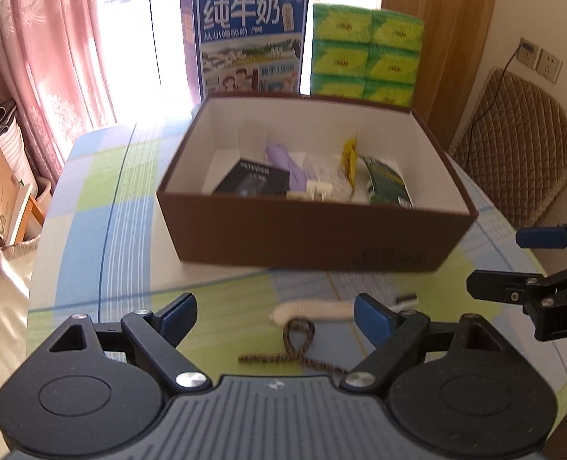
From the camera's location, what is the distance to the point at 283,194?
1.248ft

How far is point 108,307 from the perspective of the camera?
288 millimetres

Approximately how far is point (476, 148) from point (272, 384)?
103.4 cm

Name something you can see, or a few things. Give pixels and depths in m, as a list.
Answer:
- blue milk carton (247, 43): 0.423 m
- brown box (313, 232): 0.282 m
- purple tube (282, 163): 0.434 m
- white-handled brush (313, 311): 0.298 m
- black shaver carton (251, 178): 0.379 m
- checked tablecloth (100, 221): 0.370 m

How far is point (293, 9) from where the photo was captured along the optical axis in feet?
1.335

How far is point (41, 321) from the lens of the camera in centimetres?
25.7

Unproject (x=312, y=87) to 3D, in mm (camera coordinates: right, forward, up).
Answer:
(64, 570, 310)

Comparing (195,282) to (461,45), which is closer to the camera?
(195,282)

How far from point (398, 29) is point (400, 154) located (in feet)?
0.997

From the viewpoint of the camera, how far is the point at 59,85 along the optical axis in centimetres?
92.7

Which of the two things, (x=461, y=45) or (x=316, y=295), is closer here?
(x=316, y=295)

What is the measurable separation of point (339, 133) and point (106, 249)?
396 mm

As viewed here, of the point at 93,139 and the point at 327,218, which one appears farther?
the point at 93,139

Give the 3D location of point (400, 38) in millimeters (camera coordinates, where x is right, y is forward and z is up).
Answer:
(257, 486, 416)

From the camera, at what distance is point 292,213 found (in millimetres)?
262

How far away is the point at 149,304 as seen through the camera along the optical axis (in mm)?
298

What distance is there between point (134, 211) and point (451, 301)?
0.464 m

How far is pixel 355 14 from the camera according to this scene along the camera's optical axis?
450 millimetres
